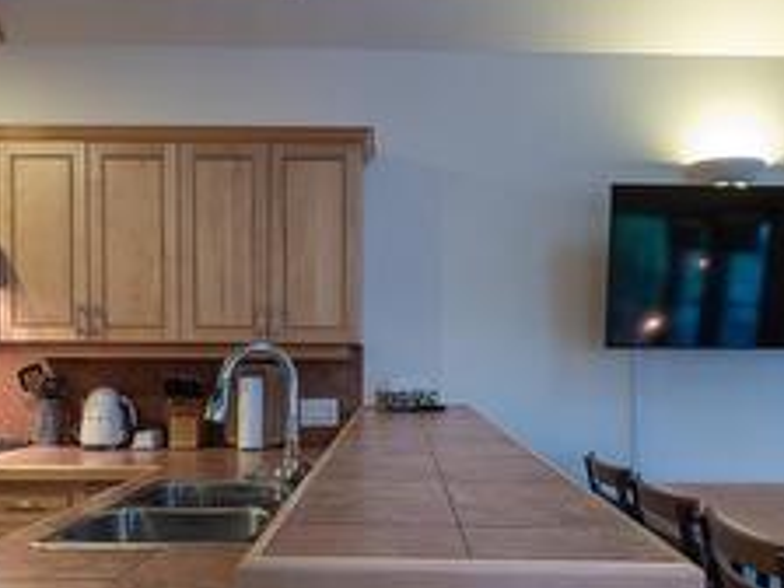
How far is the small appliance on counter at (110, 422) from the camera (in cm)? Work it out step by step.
Opposite edges: (106, 386), (106, 450)
Actual span: about 26.1 cm
Apparent span = 450 - 386 = 64 px
Focal length: about 810 px
Depth = focal length * actual span / apparent span = 810 * 26.1 / 64 = 330.3 cm
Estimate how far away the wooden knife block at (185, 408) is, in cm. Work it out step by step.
Opposite edges: (185, 375), (186, 449)
Actual span: about 30.6 cm
Apparent span = sqrt((186 - 185)^2 + (449 - 375)^2) = 74 px
Depth = focal length * actual span / apparent span = 810 * 30.6 / 74 = 334.9 cm
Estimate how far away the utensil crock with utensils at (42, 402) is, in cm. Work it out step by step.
Opposite edges: (34, 361), (56, 445)
Actual span: about 36.6 cm
Apparent span = sqrt((56 - 34)^2 + (445 - 361)^2) = 87 px
Depth = focal length * actual span / apparent span = 810 * 36.6 / 87 = 340.8 cm
